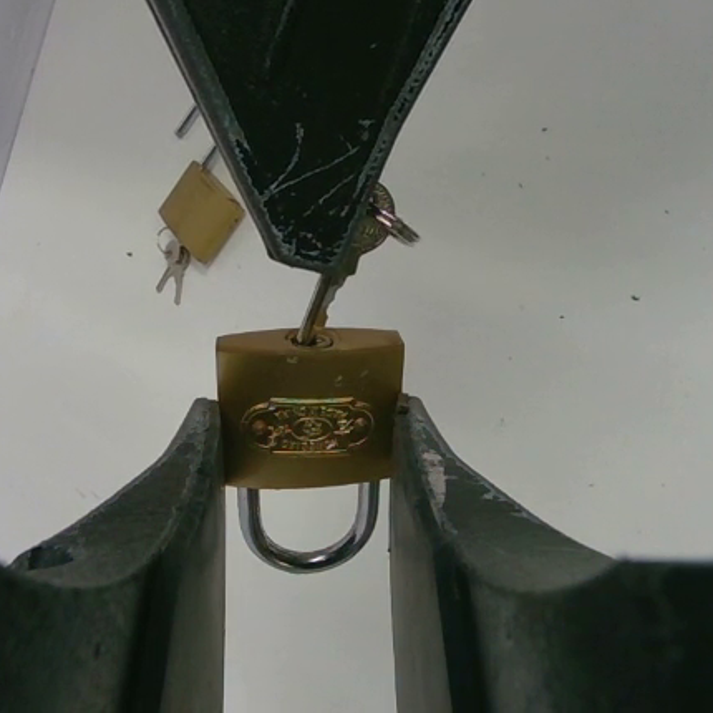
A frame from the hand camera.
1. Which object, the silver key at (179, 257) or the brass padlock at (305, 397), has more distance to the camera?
The silver key is further.
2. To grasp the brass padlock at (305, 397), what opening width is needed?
Approximately 34 mm.
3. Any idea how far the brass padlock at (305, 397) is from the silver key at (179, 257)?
431 mm
